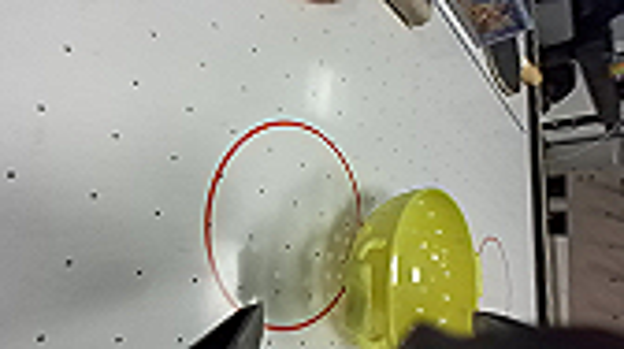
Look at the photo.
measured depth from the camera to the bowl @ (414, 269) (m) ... 0.262
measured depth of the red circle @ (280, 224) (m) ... 0.195
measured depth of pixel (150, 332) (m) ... 0.142
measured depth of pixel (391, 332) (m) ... 0.166
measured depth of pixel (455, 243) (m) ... 0.250
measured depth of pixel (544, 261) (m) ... 0.568
